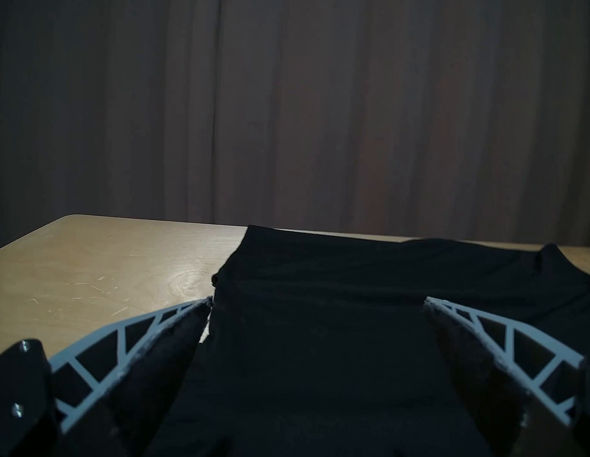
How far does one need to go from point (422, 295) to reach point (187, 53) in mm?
776

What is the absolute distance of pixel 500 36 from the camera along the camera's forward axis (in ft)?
2.125

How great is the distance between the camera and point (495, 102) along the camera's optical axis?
709 mm

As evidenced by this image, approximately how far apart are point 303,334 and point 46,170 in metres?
1.053

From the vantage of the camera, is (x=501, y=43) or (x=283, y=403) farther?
(x=501, y=43)

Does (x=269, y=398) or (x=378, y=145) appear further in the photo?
(x=378, y=145)

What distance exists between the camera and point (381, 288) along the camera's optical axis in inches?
12.76

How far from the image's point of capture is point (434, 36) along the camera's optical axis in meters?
0.665

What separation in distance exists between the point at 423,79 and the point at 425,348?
2.259 ft

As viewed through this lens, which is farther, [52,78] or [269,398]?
[52,78]

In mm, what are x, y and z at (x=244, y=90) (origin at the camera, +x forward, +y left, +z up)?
(757, 129, 345)

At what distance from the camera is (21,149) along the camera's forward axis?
88.0cm

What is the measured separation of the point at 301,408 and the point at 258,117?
2.362ft

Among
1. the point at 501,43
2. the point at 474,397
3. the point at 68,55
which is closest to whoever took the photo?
the point at 474,397

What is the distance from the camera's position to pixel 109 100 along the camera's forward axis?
0.799 meters

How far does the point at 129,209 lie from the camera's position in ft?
3.015

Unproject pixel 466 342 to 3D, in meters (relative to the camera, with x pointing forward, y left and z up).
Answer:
(0.080, -0.048, -0.032)

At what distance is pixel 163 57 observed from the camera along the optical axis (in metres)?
0.747

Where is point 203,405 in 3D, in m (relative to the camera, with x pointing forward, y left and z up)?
(0.176, 0.054, -0.103)

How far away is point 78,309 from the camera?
0.259 metres

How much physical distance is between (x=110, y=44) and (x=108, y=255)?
0.694 metres

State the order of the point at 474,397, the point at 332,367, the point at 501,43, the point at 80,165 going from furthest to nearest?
the point at 80,165, the point at 501,43, the point at 332,367, the point at 474,397

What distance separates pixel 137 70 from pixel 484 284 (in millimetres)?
904
